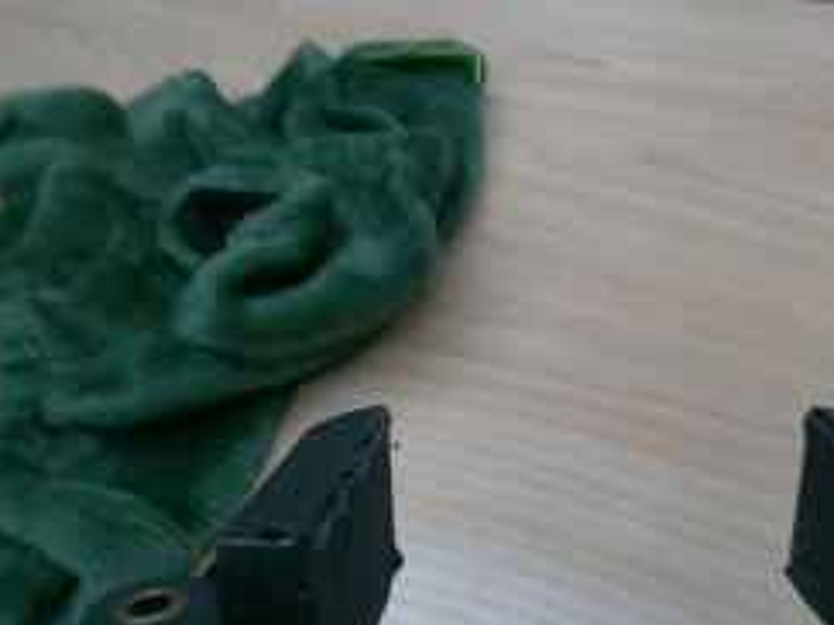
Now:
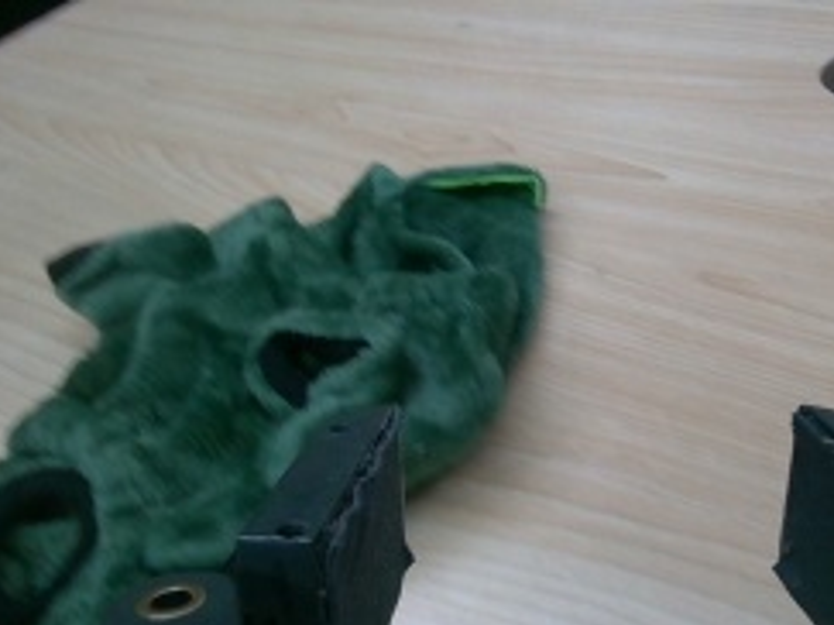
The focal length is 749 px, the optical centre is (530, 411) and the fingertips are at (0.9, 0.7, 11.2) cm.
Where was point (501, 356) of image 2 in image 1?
[434, 212]
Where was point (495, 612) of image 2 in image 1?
[427, 472]
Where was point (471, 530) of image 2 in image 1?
[401, 394]
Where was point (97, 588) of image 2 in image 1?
out of view
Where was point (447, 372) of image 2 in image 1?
[377, 222]
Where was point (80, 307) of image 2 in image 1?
out of view
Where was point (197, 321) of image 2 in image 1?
[107, 184]
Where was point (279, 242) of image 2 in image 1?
[200, 113]
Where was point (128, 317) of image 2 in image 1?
[29, 182]
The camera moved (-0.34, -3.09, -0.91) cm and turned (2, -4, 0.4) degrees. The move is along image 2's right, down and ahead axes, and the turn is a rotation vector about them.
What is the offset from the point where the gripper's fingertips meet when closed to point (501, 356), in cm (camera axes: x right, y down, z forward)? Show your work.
In image 1: (434, 212)
Lens distortion: small
Corrected for the turn = (434, 212) rotated by (-2, 4, -0.4) degrees = (486, 241)
Parallax in y = 241 - 356 = -115 px
Pixels from centre = 241 - 411 = -170 px
Depth = (focal length · move down - pixels from centre · move ahead) / parallax = (749 · (-3.09) - (-170) · (-0.91)) / (-115) = (-2314.41 - 154.7) / (-115) = -2469.11 / (-115) = 21.5 cm
Right of the camera = (x - centre x) · depth / focal length = (501 - 530) · 21.5 / 749 = -0.8 cm
Down from the camera = (y - centre y) · depth / focal length = (356 - 411) · 21.5 / 749 = -1.6 cm
Offset = (right, down, depth) - fingertips = (-0.8, -1.6, 21.5) - (0.9, 0.7, 11.2) = (-1.7, -2.3, 10.3) cm
Would the fingertips close on that exact spot? no
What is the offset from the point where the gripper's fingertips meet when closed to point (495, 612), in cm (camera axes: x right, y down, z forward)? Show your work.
In image 1: (427, 472)
Lens distortion: small
Corrected for the turn = (427, 472) rotated by (-2, 4, -0.4) degrees = (480, 498)
Parallax in y = 498 - 612 = -114 px
Pixels from centre = 498 - 411 = 87 px
Depth = (focal length · move down - pixels from centre · move ahead) / parallax = (749 · (-3.09) - 87 · (-0.91)) / (-114) = (-2314.41 - (-79.17)) / (-114) = -2235.24 / (-114) = 19.6 cm
Right of the camera = (x - centre x) · depth / focal length = (495 - 530) · 19.6 / 749 = -0.9 cm
Down from the camera = (y - centre y) · depth / focal length = (612 - 411) · 19.6 / 749 = 5.3 cm
Offset = (right, down, depth) - fingertips = (-0.9, 5.3, 19.6) - (0.9, 0.7, 11.2) = (-1.8, 4.6, 8.4) cm
Would the fingertips close on that exact spot? no
